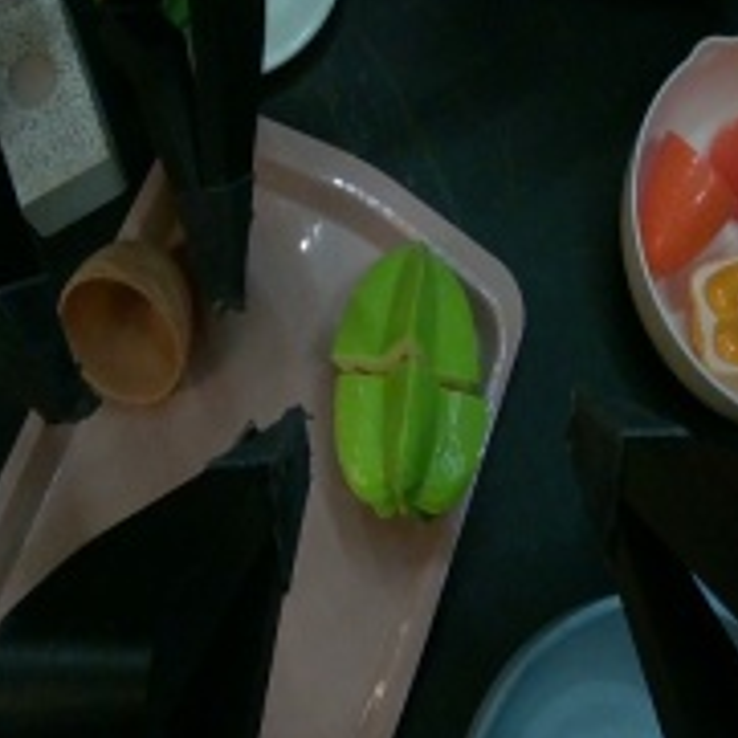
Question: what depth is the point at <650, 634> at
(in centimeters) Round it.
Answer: 11 centimeters

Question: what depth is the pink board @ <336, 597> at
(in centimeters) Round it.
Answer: 24 centimeters

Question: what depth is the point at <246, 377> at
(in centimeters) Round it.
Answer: 25 centimeters

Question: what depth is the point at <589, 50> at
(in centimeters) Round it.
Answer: 28 centimeters

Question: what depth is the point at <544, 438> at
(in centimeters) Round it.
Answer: 24 centimeters

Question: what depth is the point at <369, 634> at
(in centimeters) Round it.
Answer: 23 centimeters

